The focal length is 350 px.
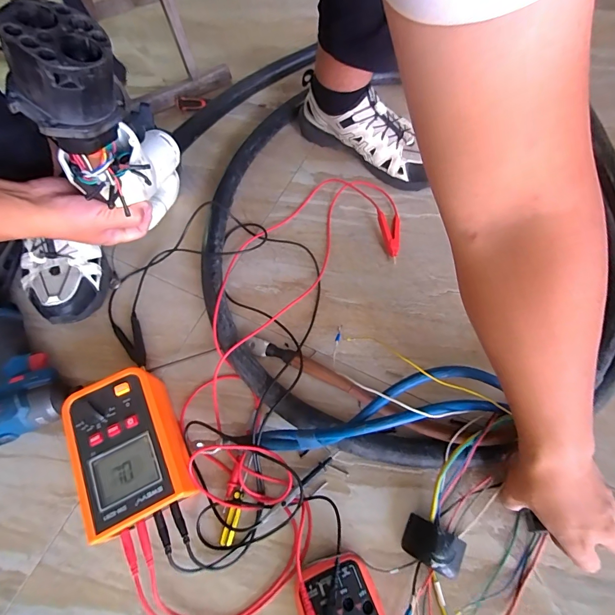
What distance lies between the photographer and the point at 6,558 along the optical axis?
39.5cm

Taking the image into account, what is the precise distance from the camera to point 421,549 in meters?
0.37

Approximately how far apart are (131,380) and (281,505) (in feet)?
0.73

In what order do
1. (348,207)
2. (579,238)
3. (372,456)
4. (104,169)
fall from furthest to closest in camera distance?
1. (348,207)
2. (372,456)
3. (104,169)
4. (579,238)

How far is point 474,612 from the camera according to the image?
360 millimetres

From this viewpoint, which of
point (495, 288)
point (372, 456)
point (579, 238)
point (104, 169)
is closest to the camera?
point (579, 238)

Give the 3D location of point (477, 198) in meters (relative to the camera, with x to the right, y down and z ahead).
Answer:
(0.098, -0.063, 0.204)

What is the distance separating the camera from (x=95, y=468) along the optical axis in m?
0.38

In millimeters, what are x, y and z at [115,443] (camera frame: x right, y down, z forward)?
(-210, 149, 386)

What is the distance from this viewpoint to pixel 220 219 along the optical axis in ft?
1.81

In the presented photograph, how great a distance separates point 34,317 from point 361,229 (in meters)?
0.51

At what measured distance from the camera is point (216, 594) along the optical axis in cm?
37.0

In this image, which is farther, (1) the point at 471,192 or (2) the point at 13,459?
(2) the point at 13,459

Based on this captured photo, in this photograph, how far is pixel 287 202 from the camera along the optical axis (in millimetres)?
597

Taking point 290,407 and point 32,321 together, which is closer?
point 290,407

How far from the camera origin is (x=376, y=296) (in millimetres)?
519

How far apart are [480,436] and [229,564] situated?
30.1 centimetres

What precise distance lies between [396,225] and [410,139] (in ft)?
0.46

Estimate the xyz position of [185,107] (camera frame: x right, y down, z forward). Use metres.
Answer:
(-0.239, -0.392, 0.690)

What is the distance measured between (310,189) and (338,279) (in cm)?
18.2

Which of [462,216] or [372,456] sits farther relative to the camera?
[372,456]

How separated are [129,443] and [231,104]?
583 mm

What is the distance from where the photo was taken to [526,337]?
24.1 centimetres
